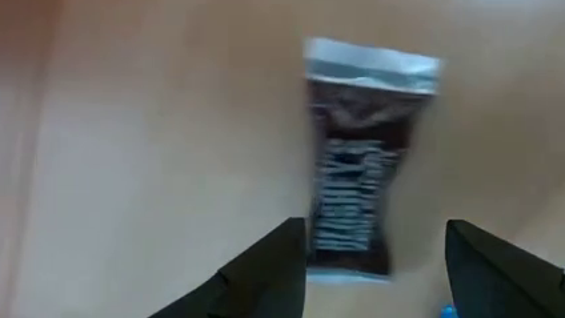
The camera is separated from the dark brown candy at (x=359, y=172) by 0.108 metres.
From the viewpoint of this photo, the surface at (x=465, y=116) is 0.113 metres away.
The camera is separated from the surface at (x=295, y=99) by 0.120 metres.
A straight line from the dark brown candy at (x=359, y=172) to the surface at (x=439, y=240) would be 0.042 metres long.
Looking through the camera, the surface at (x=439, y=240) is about 0.129 metres away.
